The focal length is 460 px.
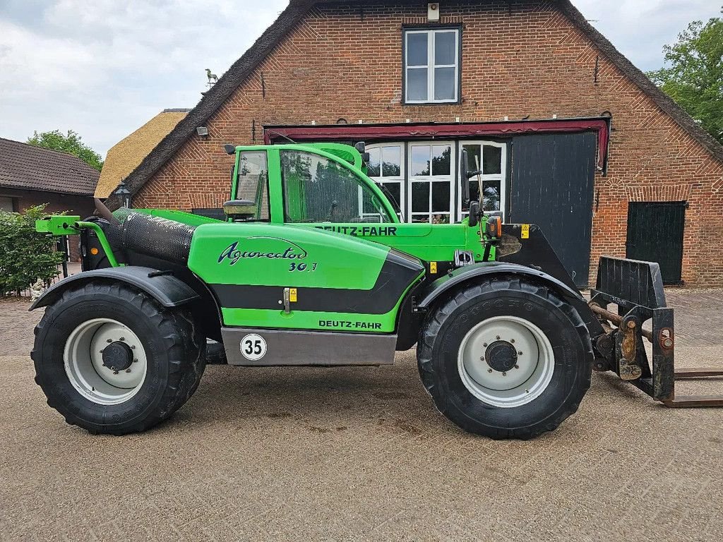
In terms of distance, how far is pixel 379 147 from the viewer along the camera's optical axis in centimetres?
1095

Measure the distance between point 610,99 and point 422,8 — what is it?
4815 mm

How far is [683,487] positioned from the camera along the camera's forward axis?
259 centimetres

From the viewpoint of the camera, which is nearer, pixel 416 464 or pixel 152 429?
pixel 416 464

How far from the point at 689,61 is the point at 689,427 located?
30.3 meters

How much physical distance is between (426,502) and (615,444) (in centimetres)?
151

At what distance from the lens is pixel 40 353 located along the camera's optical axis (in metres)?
3.32

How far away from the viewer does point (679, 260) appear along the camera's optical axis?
35.5 ft

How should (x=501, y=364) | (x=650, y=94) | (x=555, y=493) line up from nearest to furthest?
(x=555, y=493)
(x=501, y=364)
(x=650, y=94)

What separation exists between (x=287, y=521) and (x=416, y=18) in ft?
36.4

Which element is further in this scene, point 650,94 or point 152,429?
point 650,94

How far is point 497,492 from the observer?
2.55 meters

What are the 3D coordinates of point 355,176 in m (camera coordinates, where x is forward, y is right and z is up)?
(3.95, -0.05, 0.82)

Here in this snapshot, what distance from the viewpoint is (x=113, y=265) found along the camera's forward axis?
391cm

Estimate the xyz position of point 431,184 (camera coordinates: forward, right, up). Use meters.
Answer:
(10.99, 1.70, 2.09)

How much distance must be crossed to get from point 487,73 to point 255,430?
996 cm

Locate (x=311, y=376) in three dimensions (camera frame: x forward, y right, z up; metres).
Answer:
(4.59, -0.50, -1.06)

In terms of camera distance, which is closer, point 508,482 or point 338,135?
point 508,482

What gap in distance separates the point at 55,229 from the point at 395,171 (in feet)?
27.4

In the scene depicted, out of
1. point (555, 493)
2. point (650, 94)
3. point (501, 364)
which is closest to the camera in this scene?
point (555, 493)

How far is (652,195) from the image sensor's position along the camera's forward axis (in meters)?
10.6

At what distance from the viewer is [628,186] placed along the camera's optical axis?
10609mm

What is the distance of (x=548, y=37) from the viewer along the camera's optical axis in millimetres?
10414
